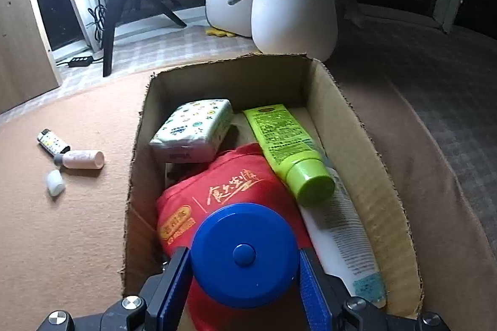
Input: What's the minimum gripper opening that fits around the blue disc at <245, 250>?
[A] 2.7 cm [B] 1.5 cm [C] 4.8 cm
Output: C
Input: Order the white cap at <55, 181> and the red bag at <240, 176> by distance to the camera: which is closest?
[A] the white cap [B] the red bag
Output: B
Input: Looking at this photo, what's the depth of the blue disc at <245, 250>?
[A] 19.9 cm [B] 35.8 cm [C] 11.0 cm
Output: C
